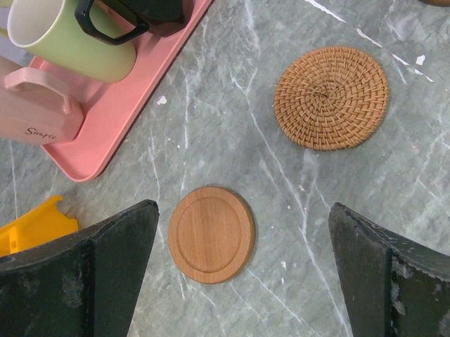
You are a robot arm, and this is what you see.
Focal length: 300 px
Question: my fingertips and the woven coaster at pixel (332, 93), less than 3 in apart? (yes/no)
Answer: No

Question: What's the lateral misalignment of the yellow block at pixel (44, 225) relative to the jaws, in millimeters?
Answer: Left 211 mm

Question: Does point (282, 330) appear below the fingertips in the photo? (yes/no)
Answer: Yes

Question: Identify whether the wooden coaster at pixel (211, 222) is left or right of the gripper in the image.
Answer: Left

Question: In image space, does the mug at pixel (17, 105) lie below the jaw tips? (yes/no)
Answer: No

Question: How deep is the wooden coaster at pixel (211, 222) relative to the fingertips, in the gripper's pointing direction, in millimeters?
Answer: 60 mm

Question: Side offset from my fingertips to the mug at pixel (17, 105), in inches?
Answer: Left 9.1 in

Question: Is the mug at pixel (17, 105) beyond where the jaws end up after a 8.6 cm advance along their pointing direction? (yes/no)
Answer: Yes

